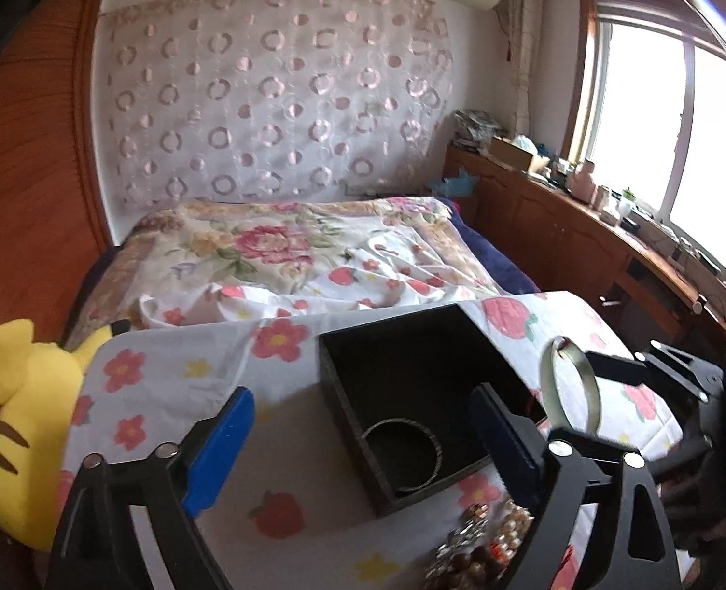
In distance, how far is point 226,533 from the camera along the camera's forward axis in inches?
5.12

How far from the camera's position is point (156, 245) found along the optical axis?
816 mm

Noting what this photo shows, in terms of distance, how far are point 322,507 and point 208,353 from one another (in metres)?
0.173

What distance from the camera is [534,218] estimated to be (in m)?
1.372

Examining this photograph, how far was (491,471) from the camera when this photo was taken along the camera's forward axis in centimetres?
18.3

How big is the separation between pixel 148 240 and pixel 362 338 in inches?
39.66

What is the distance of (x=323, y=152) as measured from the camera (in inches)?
69.22

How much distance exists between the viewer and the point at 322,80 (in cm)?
145.1

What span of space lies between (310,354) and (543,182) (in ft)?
5.451

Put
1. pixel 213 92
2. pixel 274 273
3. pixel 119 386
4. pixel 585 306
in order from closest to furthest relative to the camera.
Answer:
pixel 119 386
pixel 585 306
pixel 274 273
pixel 213 92

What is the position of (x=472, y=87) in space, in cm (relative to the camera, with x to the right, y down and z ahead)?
(80.2, -154.2, 168.7)

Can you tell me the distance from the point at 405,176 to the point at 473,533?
210.2 cm

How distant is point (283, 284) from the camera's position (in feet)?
2.537

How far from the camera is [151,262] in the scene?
2.419 feet

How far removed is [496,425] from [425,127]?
212.5cm

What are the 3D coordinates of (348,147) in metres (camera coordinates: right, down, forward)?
(-0.093, -0.969, 1.781)

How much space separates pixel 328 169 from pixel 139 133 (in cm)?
130.3

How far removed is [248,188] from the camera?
1.737 meters

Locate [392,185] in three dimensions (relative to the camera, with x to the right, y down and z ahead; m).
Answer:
(0.205, -0.776, 1.994)

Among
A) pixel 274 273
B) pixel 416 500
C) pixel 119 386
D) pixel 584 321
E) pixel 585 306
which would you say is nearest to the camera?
pixel 416 500

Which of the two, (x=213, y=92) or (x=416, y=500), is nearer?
(x=416, y=500)

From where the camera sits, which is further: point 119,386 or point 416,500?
point 119,386

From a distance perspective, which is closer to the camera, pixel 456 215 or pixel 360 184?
pixel 456 215
